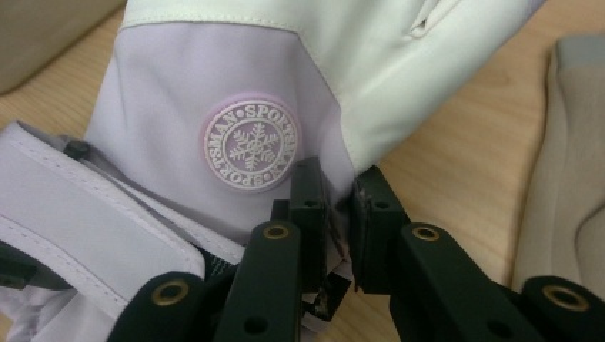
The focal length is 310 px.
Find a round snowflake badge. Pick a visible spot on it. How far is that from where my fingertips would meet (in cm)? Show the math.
Where the fingertips would meet: at (326, 194), depth ≈ 11.2 cm
Round snowflake badge: at (250, 134), depth ≈ 8.9 cm
Forward = object depth − fingertip depth = 8.9 − 11.2 = -2.3 cm
Right of the fingertips ≈ -2.4 cm
Down from the fingertips ≈ -1.9 cm
Distance = √(forward² + right² + down²) = √((-2.3)² + (-2.4)² + (-1.9)²) = 3.8 cm
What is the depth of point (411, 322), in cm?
6.6
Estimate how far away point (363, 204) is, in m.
0.082
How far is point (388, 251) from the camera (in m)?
0.079
